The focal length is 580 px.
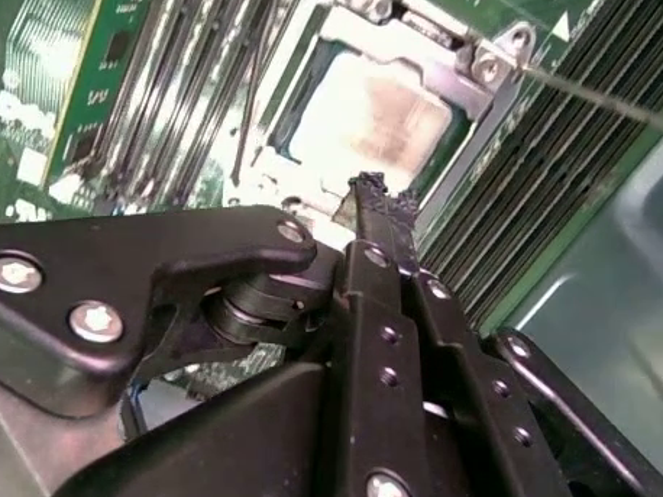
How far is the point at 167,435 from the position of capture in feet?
0.21

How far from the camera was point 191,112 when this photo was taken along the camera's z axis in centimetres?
18.8

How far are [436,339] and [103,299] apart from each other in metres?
0.06

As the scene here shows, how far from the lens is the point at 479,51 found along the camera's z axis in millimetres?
178

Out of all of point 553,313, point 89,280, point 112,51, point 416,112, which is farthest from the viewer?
point 553,313

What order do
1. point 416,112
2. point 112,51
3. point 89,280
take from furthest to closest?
1. point 416,112
2. point 112,51
3. point 89,280

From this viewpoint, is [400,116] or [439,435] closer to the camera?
[439,435]

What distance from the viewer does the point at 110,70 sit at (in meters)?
0.17

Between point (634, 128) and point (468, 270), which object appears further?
point (468, 270)

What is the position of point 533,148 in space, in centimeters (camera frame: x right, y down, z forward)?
(6.9, -3.4, 19.8)

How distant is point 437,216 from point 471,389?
0.12 metres

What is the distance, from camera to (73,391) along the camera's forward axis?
66 mm

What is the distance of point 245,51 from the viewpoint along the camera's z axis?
180 millimetres

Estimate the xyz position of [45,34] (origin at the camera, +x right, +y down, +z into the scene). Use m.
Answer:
(-0.089, -0.067, 0.178)

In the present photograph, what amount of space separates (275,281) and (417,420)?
4.2cm

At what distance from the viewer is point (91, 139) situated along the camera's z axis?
18.3cm

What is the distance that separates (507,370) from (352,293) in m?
0.03

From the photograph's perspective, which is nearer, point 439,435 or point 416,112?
point 439,435

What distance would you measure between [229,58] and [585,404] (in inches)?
5.49

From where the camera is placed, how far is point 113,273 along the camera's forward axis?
79 mm

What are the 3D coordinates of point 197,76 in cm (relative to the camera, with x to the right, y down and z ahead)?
(-4.2, -5.4, 18.2)

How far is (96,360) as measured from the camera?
0.07m
